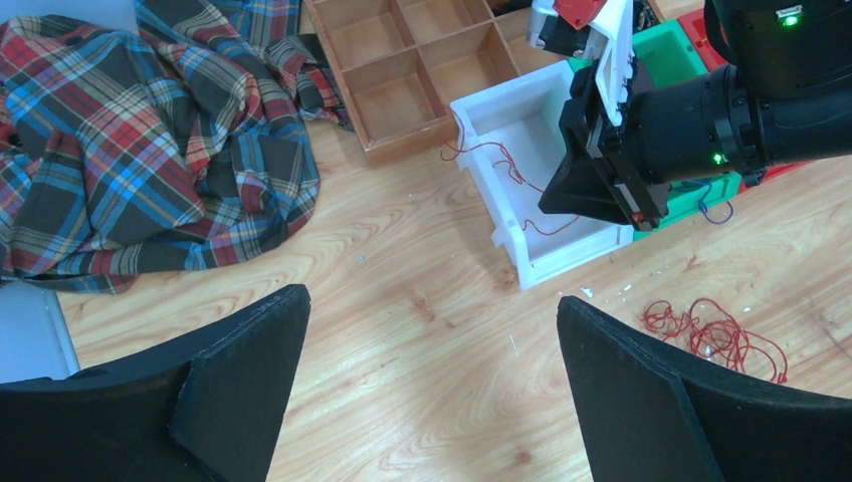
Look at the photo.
Q: Say the plaid cloth at pixel [161, 176] is blown leftward. Does it drift toward the middle or the edge of the image?
Options: the edge | the middle
A: the edge
Q: If each half of the frame held a separate inventory, which half's inventory, left or right, would contain the plaid cloth at pixel [161, 176]?
Options: right | left
A: left
